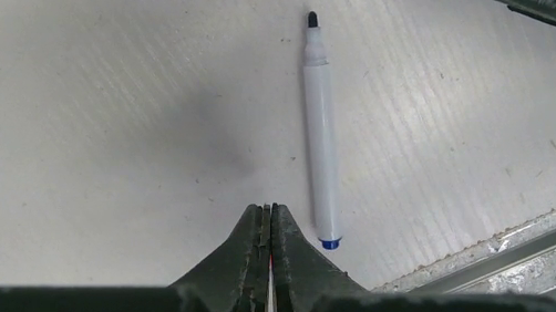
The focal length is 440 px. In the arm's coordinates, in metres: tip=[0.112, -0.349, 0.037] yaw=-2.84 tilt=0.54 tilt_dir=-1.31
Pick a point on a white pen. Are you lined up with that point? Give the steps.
White pen: at (318, 74)
Where the gripper would land: (270, 189)
Error right in the picture ≈ 0.017 m
Error up in the picture ≈ 0.045 m
Picture right, in the arm's axes = (cos(yaw), sin(yaw)) = (cos(-2.84), sin(-2.84)) = (-0.955, -0.297)
Picture up, in the arm's axes = (-sin(yaw), cos(yaw)) = (0.297, -0.955)
Move = error right * picture right + error up * picture up = 0.017 * (-0.955, -0.297) + 0.045 * (0.297, -0.955) = (-0.003, -0.048) m
Target = tip + move = (0.112, -0.349) + (-0.003, -0.048) = (0.109, -0.397) m
Distance to move = sqrt((-0.003)^2 + (-0.048)^2) = 0.048 m
Lined up (within 0.02 m)? 0.048 >= 0.02, so no
